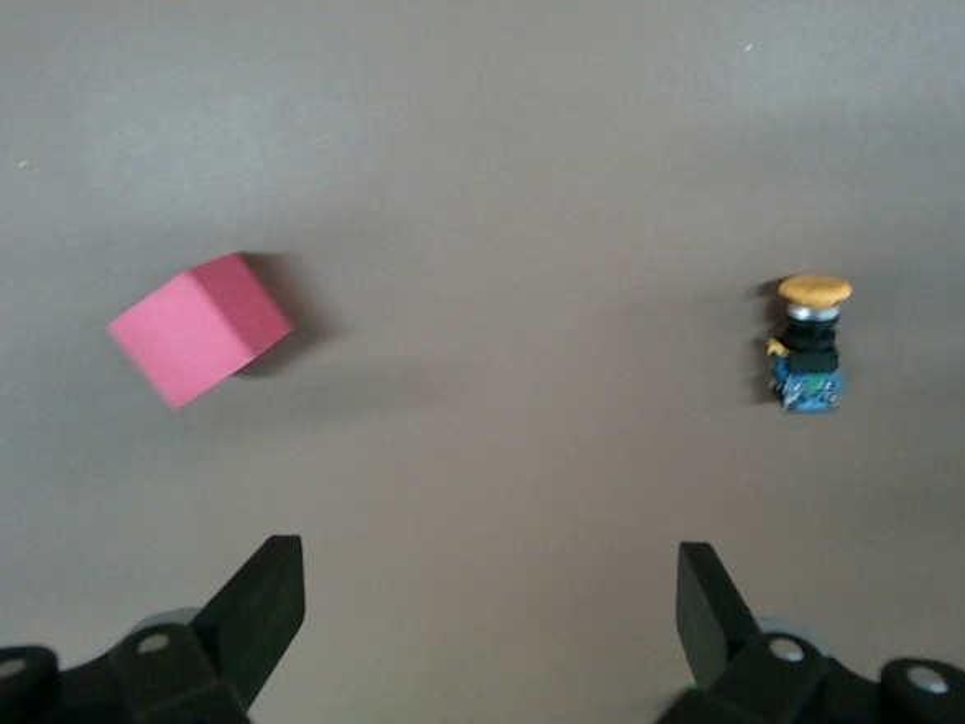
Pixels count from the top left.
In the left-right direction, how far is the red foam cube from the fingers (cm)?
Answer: Close to 16.1 centimetres to the left.
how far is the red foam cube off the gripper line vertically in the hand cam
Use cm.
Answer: I'd say 5.5 centimetres up.
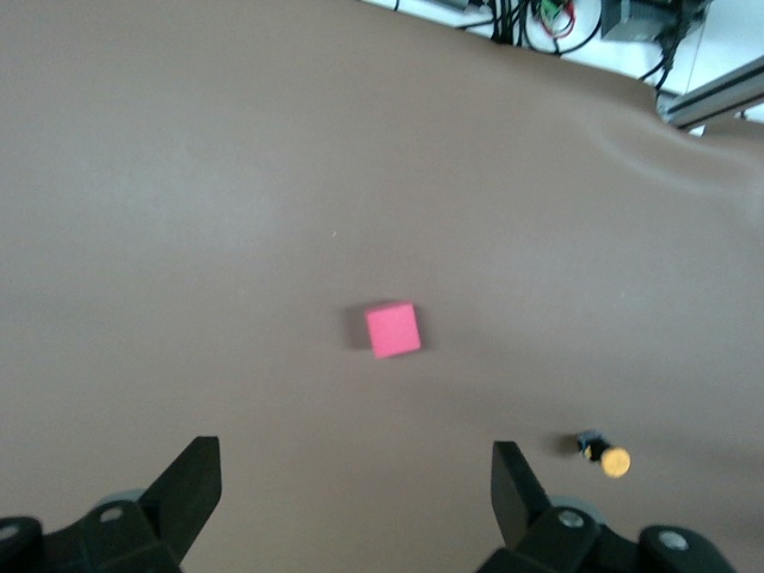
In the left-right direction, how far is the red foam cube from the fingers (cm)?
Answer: Close to 2.1 centimetres to the right.
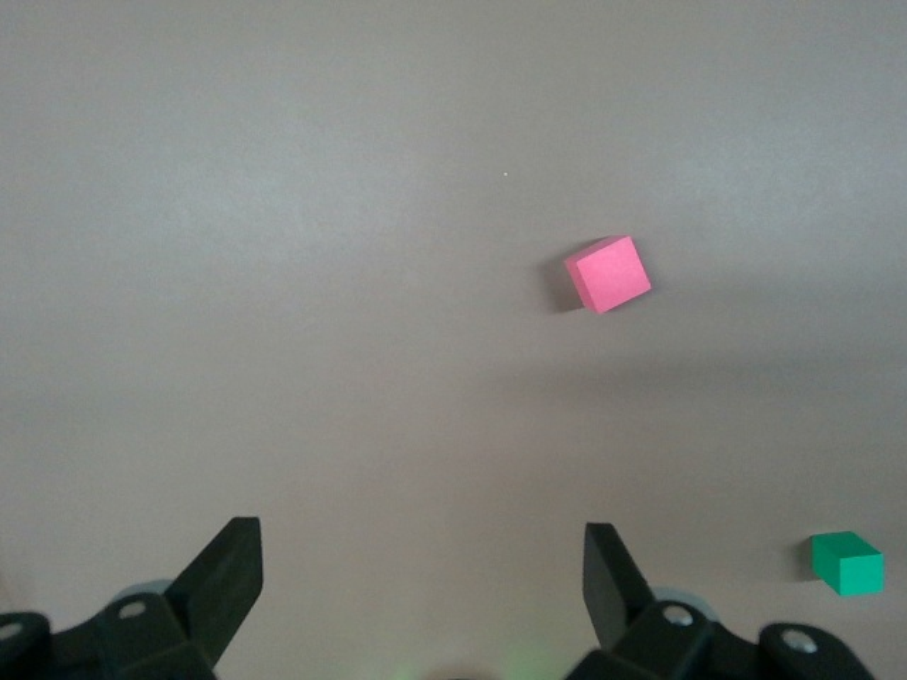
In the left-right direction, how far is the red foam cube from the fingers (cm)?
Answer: Close to 15.7 centimetres to the right.
